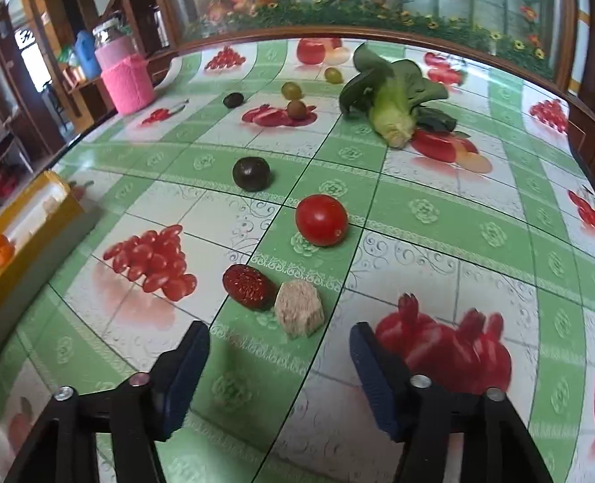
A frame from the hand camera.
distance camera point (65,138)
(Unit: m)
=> The z-distance from the camera to point (65,138) is 2.619 meters.
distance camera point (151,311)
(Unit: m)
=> The z-distance from the camera to point (151,311) is 0.147 meters.
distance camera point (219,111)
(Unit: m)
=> The z-distance from the camera to point (219,111) is 0.314 meters.
